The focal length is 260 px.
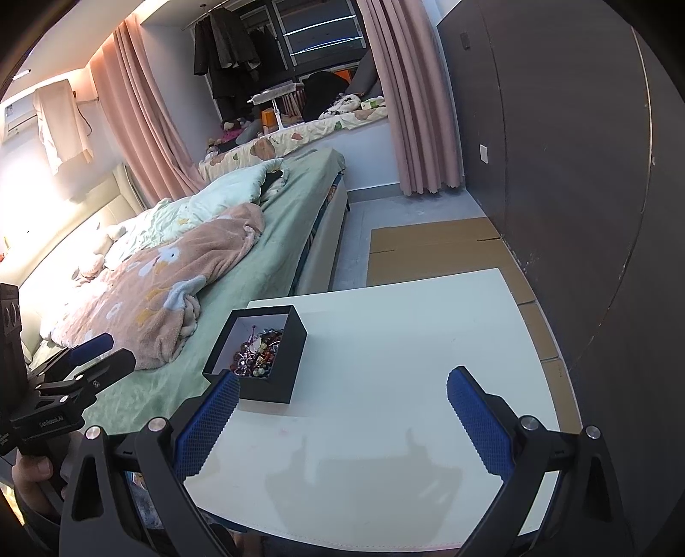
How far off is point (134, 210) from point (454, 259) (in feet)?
8.822

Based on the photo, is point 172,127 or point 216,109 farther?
point 216,109

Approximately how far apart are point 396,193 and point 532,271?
117.8 centimetres

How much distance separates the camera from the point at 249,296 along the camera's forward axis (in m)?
0.519

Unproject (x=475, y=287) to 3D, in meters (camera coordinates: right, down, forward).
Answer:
(0.197, -0.008, 0.356)

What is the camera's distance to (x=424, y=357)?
0.991 feet

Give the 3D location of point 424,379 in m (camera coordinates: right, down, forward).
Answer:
(0.094, 0.099, 0.279)

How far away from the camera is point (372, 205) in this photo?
69.08 inches

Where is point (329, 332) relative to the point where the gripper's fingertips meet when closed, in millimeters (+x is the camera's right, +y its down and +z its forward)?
(-20, 20, 246)

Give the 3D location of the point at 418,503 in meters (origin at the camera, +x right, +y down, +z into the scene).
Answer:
(0.071, 0.195, 0.179)

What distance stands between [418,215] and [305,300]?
126.5 centimetres

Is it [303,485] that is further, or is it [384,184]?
[384,184]

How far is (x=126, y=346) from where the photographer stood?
1.273 feet

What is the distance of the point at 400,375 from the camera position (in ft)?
0.964

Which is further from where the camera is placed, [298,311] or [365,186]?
[365,186]

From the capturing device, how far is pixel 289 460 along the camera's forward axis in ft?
0.802

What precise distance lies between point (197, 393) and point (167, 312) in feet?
0.635

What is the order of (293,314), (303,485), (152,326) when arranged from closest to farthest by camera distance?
(303,485), (293,314), (152,326)

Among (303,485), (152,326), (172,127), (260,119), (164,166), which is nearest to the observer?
(303,485)

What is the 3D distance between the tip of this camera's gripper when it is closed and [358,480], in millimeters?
171

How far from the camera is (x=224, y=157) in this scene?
1.701 meters

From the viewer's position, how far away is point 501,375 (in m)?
0.246

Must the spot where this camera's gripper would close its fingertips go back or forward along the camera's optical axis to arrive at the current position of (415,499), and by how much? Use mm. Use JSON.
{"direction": "forward", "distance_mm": 54}

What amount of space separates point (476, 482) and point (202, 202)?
1180 mm

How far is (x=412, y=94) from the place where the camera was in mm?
1162

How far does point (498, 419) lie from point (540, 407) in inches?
8.73

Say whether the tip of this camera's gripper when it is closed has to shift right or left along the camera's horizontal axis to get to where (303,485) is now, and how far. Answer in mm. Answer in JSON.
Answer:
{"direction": "left", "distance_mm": 42}
